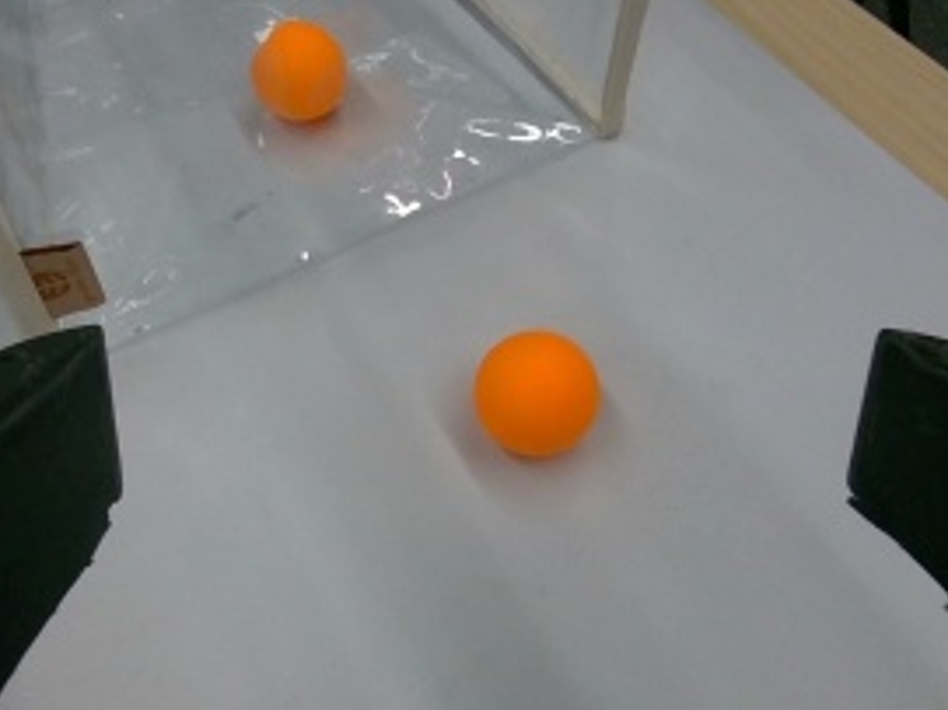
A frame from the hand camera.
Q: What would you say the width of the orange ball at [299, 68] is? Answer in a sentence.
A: To grasp the orange ball at [299, 68], the gripper must open about 3.7 cm.
